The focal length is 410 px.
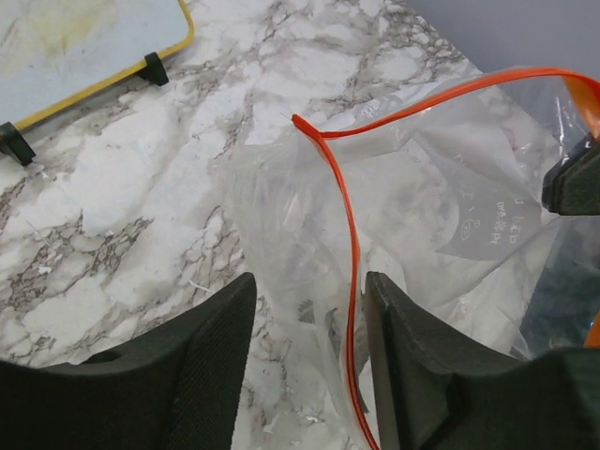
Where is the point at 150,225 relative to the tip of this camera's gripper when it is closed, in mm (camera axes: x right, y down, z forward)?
(-139, -20, 229)

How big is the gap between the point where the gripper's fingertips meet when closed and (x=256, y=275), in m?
0.244

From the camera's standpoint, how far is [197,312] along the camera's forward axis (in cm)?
10.2

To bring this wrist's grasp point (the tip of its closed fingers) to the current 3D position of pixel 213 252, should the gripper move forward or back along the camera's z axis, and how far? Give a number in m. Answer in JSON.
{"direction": "forward", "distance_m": 0.236}

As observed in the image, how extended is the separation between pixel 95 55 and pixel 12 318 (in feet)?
0.769

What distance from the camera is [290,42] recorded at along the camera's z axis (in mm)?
533

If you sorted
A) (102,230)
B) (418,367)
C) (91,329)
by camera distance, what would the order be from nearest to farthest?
(418,367) → (91,329) → (102,230)

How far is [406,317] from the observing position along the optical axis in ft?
0.312

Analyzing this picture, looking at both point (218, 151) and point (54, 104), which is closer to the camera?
point (54, 104)

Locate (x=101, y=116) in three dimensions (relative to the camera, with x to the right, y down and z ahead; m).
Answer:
(-0.191, -0.105, 0.407)

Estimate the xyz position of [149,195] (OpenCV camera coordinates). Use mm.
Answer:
(-139, -27, 389)

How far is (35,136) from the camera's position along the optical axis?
379 mm

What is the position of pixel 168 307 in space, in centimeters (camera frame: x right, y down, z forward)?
(-11.1, 7.1, 35.3)

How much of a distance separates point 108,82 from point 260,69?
175 mm

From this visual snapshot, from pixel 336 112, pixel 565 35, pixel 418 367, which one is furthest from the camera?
pixel 565 35

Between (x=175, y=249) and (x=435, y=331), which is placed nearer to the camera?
(x=435, y=331)

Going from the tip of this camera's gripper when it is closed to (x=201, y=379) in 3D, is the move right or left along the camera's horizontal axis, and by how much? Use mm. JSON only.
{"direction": "left", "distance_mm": 24}

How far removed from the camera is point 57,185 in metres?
0.368

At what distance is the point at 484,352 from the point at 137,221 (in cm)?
35.3

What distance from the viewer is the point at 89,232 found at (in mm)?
359

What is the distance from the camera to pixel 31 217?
0.350 meters

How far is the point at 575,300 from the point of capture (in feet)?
1.591

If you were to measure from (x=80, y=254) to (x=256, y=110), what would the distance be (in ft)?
0.778

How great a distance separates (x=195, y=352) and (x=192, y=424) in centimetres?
1.3

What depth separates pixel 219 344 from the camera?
0.098 metres

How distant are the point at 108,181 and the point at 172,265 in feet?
0.322

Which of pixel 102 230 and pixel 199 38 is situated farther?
pixel 199 38
